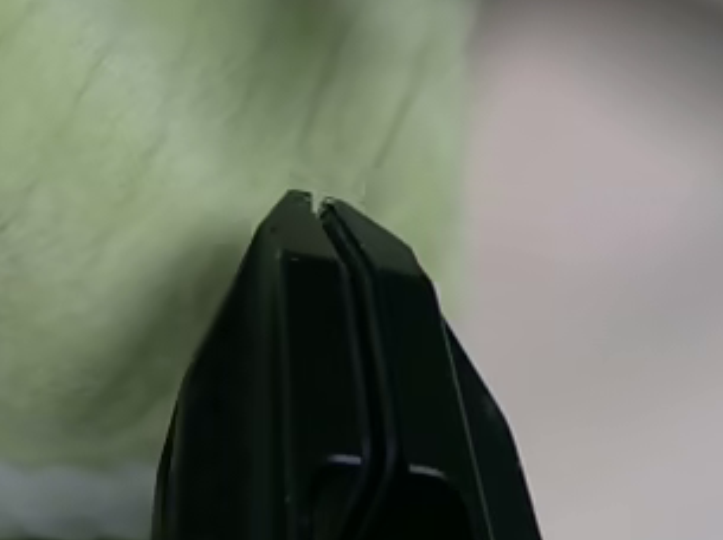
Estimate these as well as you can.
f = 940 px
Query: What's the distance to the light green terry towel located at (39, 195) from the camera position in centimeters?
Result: I'd estimate 14.2 cm.
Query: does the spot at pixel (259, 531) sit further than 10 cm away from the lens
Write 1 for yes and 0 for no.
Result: 0
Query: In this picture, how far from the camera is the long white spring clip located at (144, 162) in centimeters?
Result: This image doesn't seem to have a long white spring clip in it.
